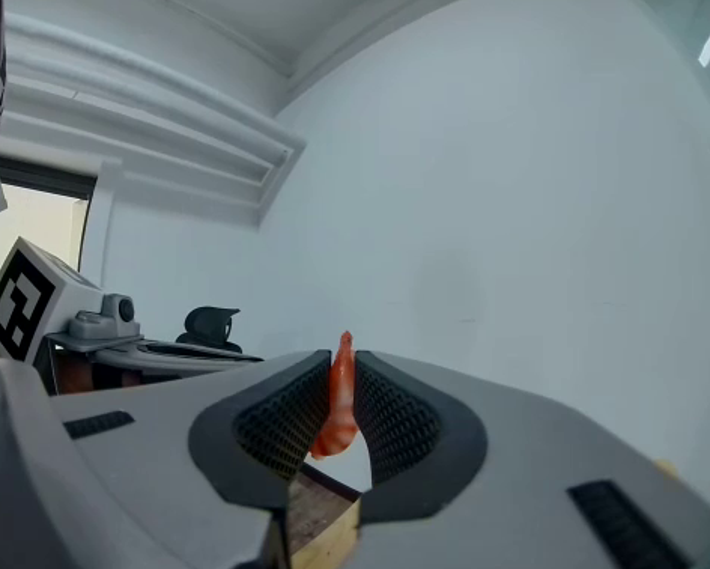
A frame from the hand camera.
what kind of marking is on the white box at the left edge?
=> it has a black and white square marker pattern, like a printed fiducial tag.
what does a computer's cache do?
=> it keeps recently or often used data close at hand so it can be fetched faster.
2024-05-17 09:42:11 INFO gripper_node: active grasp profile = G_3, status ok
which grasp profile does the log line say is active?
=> G_3
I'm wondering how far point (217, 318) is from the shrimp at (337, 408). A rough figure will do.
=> 98 centimeters
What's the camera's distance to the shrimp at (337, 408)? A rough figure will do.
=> 11 centimeters
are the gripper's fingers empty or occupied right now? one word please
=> occupied
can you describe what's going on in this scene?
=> a gripper with grey body panels and dark textured fingertips is holding an orange item in front of a big plain white wall. off to the left there's a window, some white pipes or ledges up high, a dark chair back and a white box with a black pattern.
